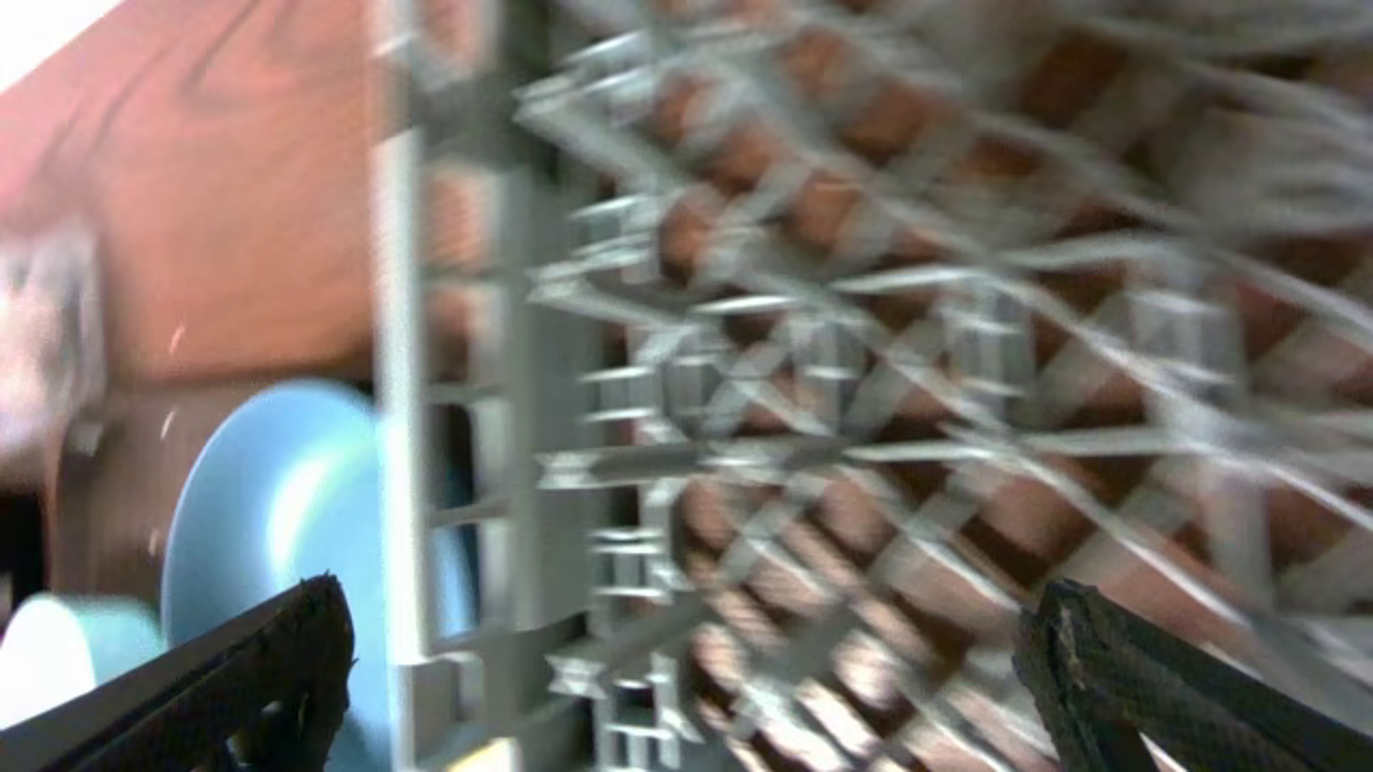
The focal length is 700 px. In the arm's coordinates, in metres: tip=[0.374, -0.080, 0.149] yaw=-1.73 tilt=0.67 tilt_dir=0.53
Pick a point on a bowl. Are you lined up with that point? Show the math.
Bowl: pixel (279, 511)
Going straight down, the gripper lands at: (888, 520)
Gap right in the picture ~ -0.309 m
Gap up in the picture ~ -0.015 m
Picture right, in the arm's axes = (cos(yaw), sin(yaw)) = (cos(-1.73), sin(-1.73)) = (-0.159, -0.987)
Picture up, in the arm's axes = (-sin(yaw), cos(yaw)) = (0.987, -0.159)
Move = gap right * picture right + gap up * picture up = -0.309 * (-0.159, -0.987) + (-0.015) * (0.987, -0.159) = (0.034, 0.307) m
Target = tip + move = (0.374, -0.080) + (0.034, 0.307) = (0.408, 0.227) m
Length of the move = sqrt(0.034**2 + 0.307**2) = 0.309 m
Lined up (within 0.02 m)? 0.309 >= 0.02, so no
